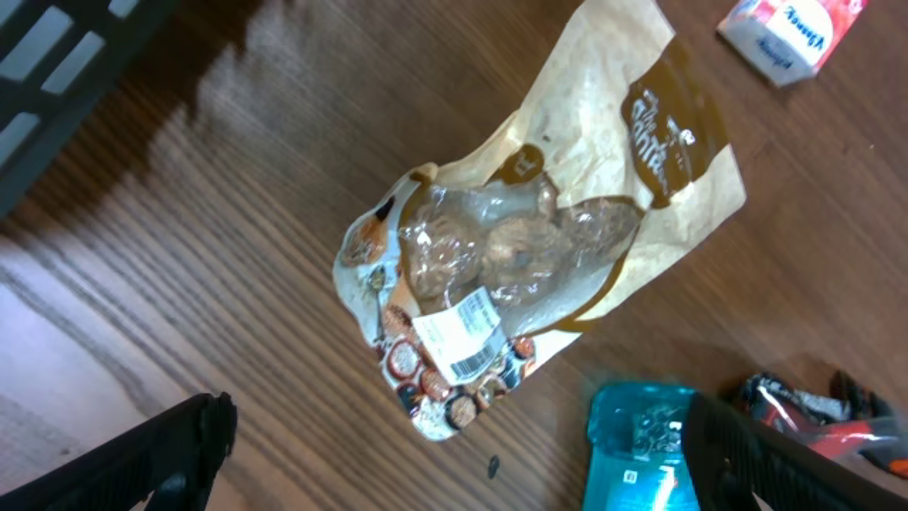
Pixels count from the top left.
Compared with the jaws, is the snack bag at <512, 239> on the left or the right?
Right.
Please find the distance between the white barcode sticker and the gripper's fingertips.
12.6 cm.
